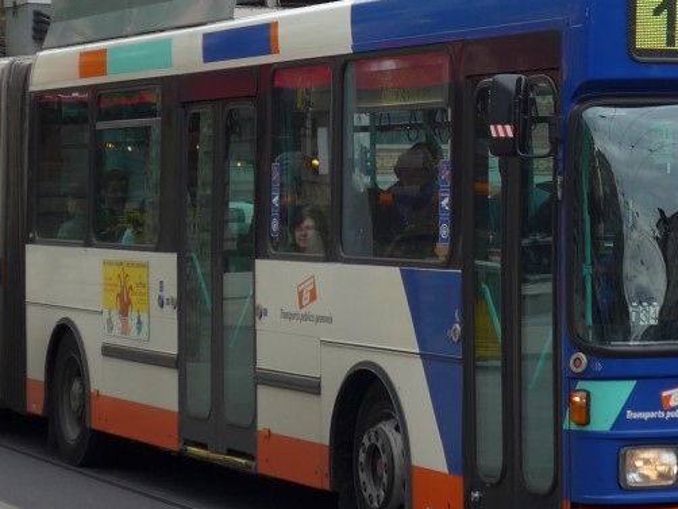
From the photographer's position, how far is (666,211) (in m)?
9.17

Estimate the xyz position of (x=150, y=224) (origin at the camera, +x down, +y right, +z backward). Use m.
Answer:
(-0.19, -1.18, -14.10)

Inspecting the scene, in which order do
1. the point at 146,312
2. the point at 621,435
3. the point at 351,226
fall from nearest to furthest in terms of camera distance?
the point at 621,435 → the point at 351,226 → the point at 146,312

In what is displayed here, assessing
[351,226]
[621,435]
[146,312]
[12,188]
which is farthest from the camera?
[12,188]

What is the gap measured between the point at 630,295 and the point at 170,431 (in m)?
5.29

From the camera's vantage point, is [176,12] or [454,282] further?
[176,12]

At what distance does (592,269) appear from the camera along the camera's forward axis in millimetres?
9148

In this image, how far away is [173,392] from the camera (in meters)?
13.8

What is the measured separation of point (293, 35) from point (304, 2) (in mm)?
1849

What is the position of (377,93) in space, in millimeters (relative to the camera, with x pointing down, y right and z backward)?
(-812, 194, -11232)

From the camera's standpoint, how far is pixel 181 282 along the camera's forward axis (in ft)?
44.6

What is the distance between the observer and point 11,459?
16687 mm

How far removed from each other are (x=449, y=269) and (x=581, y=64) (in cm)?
155

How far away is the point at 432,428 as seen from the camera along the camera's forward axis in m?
10.5

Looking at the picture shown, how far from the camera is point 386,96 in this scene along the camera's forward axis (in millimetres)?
11120

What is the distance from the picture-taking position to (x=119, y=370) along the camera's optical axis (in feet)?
48.4

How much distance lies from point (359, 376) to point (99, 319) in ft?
13.4

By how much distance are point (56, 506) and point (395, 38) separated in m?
4.42

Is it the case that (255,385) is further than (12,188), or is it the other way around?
(12,188)

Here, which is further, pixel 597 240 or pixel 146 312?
pixel 146 312

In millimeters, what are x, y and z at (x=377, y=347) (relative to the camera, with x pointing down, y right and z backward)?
(465, 193, -11132)

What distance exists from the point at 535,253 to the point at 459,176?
2.90 ft

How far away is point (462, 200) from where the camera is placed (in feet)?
33.7
